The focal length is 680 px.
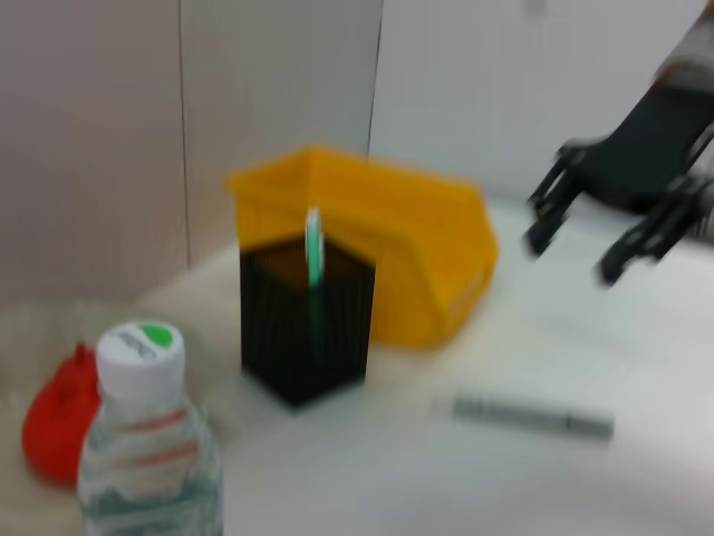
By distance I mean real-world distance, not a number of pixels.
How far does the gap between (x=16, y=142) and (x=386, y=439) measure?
0.327 meters

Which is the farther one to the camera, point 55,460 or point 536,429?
point 536,429

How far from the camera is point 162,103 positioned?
579mm

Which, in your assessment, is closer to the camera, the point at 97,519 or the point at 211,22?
the point at 97,519

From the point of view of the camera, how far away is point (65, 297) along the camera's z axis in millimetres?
546

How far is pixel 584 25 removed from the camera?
821mm

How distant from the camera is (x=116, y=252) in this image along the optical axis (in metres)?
0.582

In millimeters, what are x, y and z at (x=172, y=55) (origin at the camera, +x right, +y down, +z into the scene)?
(-149, -181, 574)

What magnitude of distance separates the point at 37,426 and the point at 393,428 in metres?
0.236

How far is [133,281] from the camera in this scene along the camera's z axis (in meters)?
0.612

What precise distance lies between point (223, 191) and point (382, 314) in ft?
0.776

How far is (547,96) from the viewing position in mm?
870

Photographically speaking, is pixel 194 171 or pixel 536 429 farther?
pixel 194 171

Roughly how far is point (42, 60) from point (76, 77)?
0.031m

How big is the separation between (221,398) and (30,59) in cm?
26.9

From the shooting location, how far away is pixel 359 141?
0.969 meters

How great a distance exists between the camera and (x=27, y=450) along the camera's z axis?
1.372 ft

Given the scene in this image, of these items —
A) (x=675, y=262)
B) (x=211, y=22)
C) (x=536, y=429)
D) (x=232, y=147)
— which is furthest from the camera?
(x=675, y=262)

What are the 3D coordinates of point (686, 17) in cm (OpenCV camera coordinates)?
(38.2, -28.8, 77.7)

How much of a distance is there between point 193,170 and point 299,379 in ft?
0.834

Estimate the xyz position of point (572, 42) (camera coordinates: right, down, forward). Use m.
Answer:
(0.271, -0.277, 0.834)

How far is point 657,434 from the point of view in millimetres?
517

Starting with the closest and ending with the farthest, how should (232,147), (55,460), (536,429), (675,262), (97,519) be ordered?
1. (97,519)
2. (55,460)
3. (536,429)
4. (232,147)
5. (675,262)
